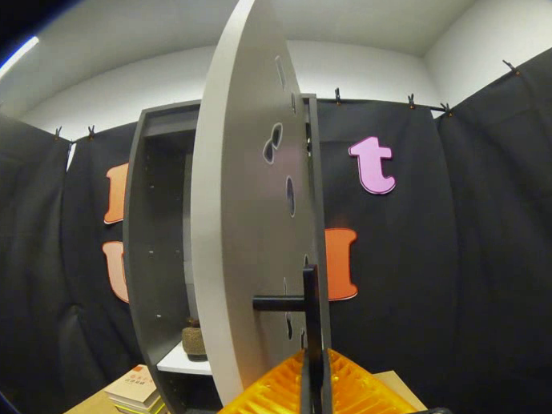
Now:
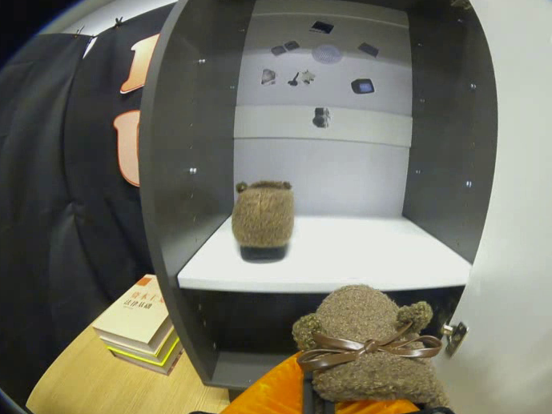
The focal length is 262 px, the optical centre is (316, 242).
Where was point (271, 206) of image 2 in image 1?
[196, 337]
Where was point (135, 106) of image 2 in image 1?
[118, 237]
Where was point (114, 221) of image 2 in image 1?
[111, 323]
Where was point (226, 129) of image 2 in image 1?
[178, 275]
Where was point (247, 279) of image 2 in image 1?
[189, 368]
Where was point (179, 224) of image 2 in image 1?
[155, 340]
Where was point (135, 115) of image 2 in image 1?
[119, 246]
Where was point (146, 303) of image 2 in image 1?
[140, 381]
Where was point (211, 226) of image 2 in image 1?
[175, 338]
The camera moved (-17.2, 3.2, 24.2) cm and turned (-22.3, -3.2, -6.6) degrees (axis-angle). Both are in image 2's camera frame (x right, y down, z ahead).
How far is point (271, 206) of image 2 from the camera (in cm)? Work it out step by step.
In image 1: (196, 337)
Lens distortion: too large to triangulate
Depth by eye ≈ 26.5 cm
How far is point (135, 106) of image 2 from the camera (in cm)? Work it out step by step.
In image 1: (118, 237)
Lens distortion: too large to triangulate
Depth by eye ≈ 50.5 cm
